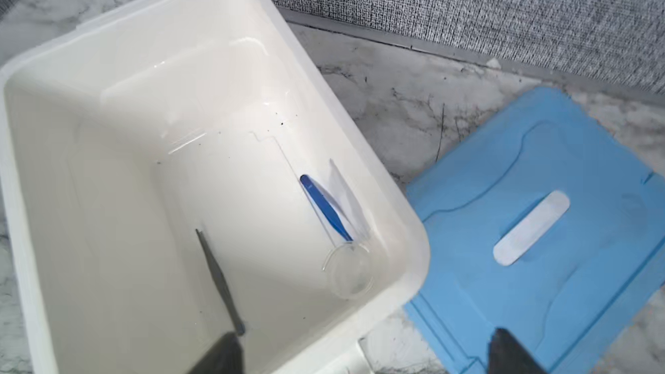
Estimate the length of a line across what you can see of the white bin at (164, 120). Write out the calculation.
Physical span ≈ 25.3 cm
Opposite edges: (14, 260), (400, 191)
Apparent span = √((400 - 14)² + (260 - 191)²) = 392 px
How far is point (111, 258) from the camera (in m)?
0.28
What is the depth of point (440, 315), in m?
0.34
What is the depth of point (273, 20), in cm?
29.6
